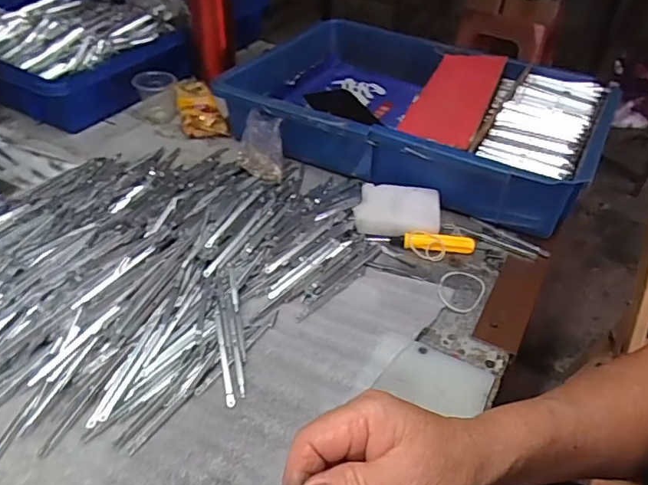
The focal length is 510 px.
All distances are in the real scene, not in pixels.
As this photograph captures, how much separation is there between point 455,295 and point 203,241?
0.228 metres

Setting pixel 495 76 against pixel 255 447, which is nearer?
pixel 255 447

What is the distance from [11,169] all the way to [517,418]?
0.567 meters

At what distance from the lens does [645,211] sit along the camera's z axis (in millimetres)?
1469

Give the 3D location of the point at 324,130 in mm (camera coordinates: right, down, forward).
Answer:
(1, -118, 548)

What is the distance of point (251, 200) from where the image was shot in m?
0.502

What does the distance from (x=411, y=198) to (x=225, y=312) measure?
0.727ft

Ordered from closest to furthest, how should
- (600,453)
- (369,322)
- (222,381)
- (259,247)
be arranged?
(600,453) → (222,381) → (369,322) → (259,247)

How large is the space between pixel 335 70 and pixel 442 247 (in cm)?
39.4

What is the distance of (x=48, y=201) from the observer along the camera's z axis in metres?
0.497

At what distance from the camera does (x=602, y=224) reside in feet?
4.705

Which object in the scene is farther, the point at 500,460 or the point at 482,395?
the point at 482,395

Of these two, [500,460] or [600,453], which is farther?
[600,453]

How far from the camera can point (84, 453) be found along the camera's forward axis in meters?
0.342

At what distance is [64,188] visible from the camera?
52.8cm

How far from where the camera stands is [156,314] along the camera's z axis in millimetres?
408

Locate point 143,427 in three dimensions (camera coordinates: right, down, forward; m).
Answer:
(-0.123, 0.127, 0.355)

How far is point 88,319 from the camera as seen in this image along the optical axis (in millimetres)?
396

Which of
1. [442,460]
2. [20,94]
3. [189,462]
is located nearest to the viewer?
[442,460]

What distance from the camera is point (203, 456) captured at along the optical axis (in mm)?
338

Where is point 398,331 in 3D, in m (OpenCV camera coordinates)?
(0.061, 0.072, 0.410)

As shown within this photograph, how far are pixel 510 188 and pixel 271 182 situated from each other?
0.833 ft

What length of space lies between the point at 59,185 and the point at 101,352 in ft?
0.752
